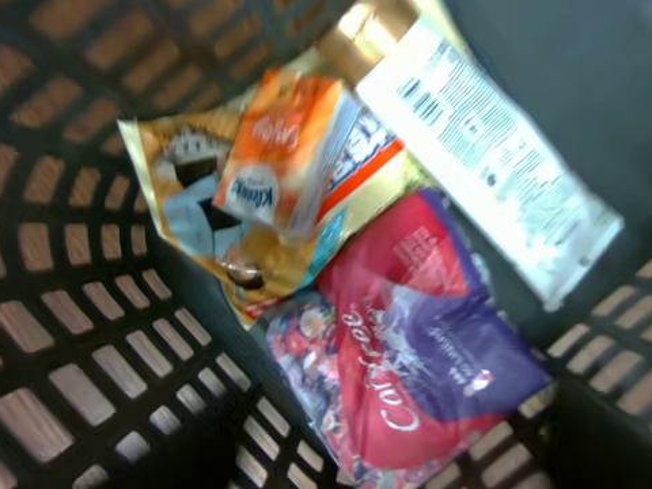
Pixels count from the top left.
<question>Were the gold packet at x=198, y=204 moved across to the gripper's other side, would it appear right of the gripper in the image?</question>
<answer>yes</answer>
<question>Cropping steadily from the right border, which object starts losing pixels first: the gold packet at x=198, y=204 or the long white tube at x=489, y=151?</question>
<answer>the long white tube</answer>
